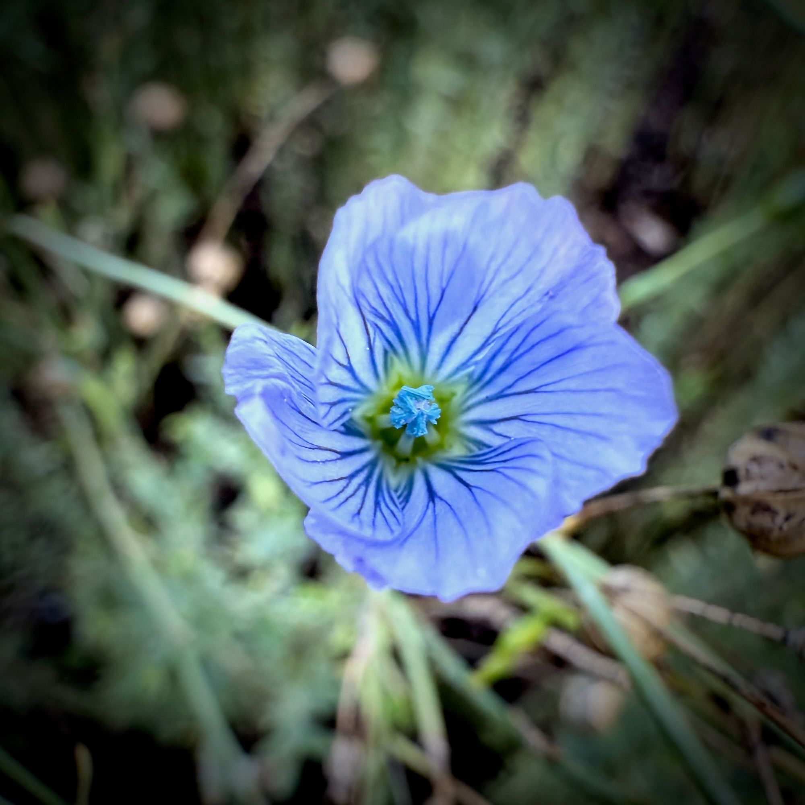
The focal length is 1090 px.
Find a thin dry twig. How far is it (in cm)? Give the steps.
Position in the image: (261, 158)
Edge pixels: (198, 240), (320, 81)
Span in pixels = √((320 - 198)² + (240 - 81)²) = 200 px
Actual span ≈ 1.8 cm
Depth = focal length × actual span / span in pixels = 1090 × 1.8 / 200 = 9.8 cm
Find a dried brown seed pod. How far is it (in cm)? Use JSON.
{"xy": [636, 608], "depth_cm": 7.5}
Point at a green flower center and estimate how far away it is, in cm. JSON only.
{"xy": [413, 418], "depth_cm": 6.8}
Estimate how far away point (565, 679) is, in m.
0.11
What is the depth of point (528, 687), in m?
0.11
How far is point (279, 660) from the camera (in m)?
0.10
